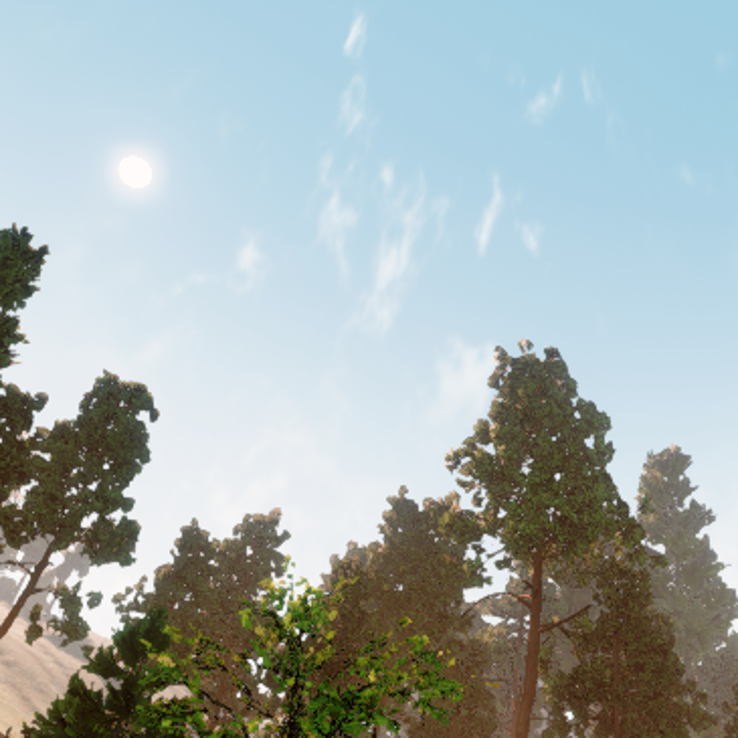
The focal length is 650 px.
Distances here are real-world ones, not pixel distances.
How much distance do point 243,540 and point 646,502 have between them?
38.0 meters

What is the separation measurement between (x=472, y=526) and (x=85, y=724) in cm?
3467

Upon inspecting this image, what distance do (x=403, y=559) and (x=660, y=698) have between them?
1021 inches

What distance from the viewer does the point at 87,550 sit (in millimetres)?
51328

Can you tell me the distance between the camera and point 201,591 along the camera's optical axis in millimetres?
54531

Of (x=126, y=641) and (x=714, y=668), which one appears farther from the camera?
(x=714, y=668)

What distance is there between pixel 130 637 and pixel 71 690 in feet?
9.99

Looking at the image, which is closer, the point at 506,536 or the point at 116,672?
the point at 116,672

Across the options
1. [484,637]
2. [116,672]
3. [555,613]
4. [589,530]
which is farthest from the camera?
[555,613]

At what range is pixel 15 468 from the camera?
152 ft

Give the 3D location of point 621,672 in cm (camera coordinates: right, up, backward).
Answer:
(2123, -2548, -5000)

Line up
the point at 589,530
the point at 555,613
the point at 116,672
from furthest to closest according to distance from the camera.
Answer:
the point at 555,613
the point at 589,530
the point at 116,672

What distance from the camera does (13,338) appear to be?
149 ft

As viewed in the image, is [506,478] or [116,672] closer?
[116,672]

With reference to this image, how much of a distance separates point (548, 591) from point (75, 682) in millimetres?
57489

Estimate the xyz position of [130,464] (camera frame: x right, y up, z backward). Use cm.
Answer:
(-1785, -769, -5244)

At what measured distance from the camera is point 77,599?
48.2 meters

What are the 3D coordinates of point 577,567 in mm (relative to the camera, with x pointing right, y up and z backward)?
(20784, -19778, -60368)

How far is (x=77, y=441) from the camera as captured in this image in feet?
164

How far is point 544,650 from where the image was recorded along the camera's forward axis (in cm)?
5448

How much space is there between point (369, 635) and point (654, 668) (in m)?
22.2

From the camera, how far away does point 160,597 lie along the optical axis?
2044 inches

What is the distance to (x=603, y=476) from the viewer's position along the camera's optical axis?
54.0 meters
